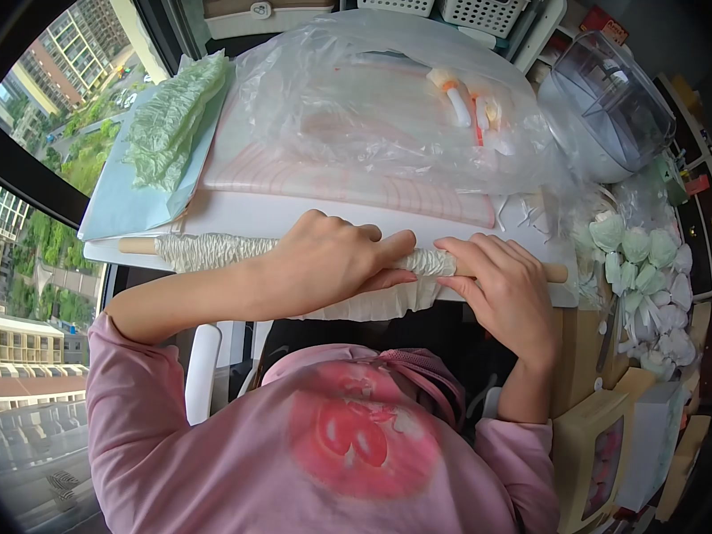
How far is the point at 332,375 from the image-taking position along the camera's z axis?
13.63 inches

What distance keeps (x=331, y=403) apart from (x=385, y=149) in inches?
11.25

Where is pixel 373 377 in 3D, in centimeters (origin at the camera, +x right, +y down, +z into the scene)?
(2.5, 15.2, 35.7)

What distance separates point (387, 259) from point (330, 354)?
12.32 inches

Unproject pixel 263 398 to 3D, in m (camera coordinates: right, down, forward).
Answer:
(-0.099, 0.140, 0.258)

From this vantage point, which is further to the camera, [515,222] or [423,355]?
[423,355]

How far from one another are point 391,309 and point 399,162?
0.17m

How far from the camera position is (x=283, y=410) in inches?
9.10

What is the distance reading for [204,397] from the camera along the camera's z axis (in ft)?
1.22

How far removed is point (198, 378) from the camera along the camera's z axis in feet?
1.25

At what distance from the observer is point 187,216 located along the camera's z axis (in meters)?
0.30

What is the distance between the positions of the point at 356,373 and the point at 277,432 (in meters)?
0.17

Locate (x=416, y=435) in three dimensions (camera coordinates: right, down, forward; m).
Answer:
(0.061, 0.166, 0.230)

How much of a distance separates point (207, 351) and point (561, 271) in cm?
50.8

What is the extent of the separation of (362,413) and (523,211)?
1.121 feet

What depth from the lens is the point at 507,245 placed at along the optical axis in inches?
8.50

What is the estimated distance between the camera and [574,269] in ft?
1.04

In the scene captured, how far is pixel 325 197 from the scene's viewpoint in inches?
12.12

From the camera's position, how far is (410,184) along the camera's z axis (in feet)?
1.06
